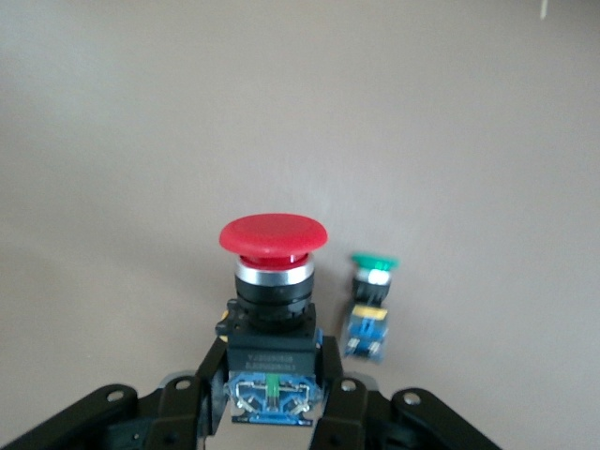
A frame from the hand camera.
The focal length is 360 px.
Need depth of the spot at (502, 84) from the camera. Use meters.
Roughly 0.306 meters.
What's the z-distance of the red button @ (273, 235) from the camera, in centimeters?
Estimated at 12.4 centimeters.
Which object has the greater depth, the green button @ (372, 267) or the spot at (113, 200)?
It would be the spot at (113, 200).
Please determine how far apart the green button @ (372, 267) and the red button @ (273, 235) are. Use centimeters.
I'd say 16.4 centimeters.
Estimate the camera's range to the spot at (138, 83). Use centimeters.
32.1 centimeters or so.
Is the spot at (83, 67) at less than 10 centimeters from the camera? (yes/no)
No
